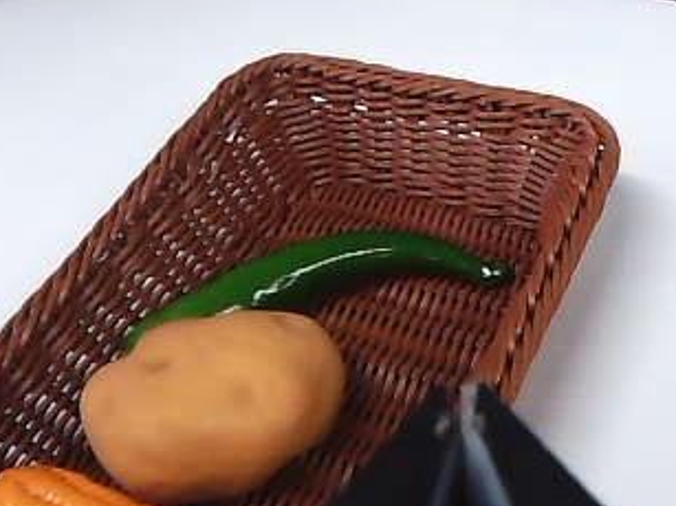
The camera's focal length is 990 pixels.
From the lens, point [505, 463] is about 10 centimeters away.
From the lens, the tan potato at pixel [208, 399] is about 36 centimeters away.
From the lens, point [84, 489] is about 36 centimeters away.
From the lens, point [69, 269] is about 42 centimeters away.
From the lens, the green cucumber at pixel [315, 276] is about 43 centimeters away.
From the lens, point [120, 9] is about 69 centimeters away.
